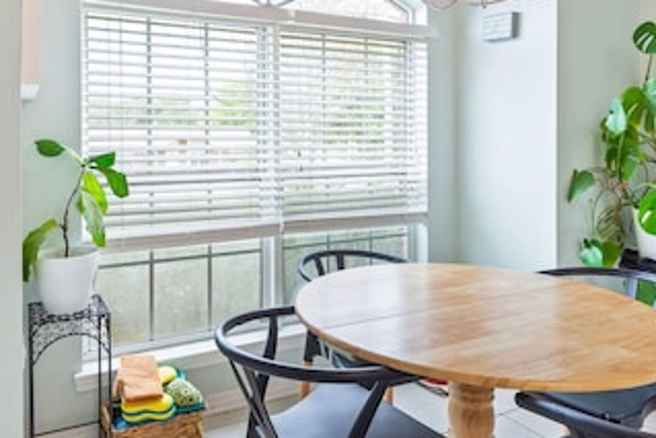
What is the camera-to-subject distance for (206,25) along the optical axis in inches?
102

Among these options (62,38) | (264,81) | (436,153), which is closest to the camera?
(62,38)

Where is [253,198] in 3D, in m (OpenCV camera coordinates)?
(-0.39, -0.12, 2.81)

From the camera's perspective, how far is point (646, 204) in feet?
8.89

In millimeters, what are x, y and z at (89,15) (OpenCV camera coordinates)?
(-1067, -909, 2288)

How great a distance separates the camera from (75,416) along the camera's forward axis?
2436mm

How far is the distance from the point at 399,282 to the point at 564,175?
1.46 metres

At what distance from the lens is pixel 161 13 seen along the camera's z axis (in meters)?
2.44

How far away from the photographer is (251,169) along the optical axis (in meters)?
2.80

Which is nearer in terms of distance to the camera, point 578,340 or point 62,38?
point 578,340

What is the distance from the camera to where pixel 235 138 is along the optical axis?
2.73m

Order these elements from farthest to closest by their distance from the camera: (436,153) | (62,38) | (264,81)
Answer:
(436,153)
(264,81)
(62,38)

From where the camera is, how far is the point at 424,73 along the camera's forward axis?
335 centimetres

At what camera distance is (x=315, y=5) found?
2975 mm

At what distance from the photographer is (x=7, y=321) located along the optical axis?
161 cm

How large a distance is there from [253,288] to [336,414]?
1362mm

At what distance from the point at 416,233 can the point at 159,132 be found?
5.71ft

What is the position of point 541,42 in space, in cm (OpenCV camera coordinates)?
(112, -95, 299)

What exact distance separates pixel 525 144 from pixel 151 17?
2090 mm

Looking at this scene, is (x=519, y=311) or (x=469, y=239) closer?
(x=519, y=311)

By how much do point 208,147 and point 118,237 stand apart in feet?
1.99

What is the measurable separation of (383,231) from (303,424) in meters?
1.87

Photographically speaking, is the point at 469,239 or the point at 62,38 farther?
the point at 469,239
